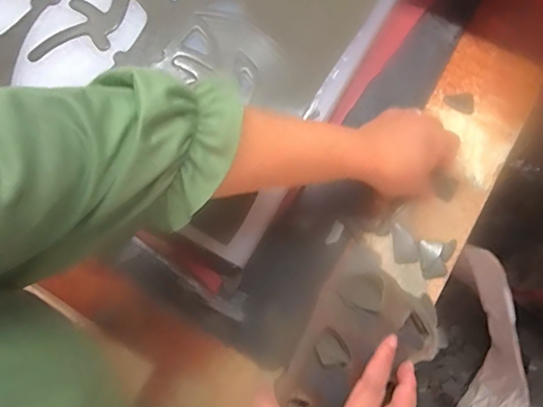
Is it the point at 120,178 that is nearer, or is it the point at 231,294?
the point at 120,178

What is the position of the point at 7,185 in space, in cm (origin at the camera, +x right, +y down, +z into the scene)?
(-12.1, -0.8, 21.7)

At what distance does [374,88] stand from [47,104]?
343 mm

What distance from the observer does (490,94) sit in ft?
1.553

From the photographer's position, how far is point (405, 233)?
1.450ft

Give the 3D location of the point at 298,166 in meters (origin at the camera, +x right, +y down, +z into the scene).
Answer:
(0.020, -0.028, 0.339)

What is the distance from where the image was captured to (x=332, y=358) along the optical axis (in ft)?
1.196

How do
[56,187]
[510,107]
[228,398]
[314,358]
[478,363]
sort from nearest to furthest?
[56,187], [314,358], [228,398], [510,107], [478,363]

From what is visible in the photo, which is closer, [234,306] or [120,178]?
[120,178]

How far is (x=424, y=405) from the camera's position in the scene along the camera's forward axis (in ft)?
3.032

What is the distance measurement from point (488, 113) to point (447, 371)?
66.2 centimetres

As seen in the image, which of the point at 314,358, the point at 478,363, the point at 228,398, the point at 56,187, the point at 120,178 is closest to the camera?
the point at 56,187

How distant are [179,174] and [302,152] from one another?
0.094 meters

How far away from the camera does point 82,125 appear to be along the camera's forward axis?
0.246 metres

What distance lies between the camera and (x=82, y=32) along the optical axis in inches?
19.65

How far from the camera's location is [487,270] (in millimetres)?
877

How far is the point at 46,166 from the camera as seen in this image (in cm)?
23.2

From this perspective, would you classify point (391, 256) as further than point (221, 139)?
Yes

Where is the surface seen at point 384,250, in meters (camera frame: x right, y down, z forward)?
(0.112, 0.047, 0.439)

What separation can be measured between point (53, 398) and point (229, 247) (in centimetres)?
18.5

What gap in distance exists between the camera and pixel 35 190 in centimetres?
22.9

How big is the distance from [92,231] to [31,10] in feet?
1.169

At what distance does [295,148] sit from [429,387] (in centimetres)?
80.3
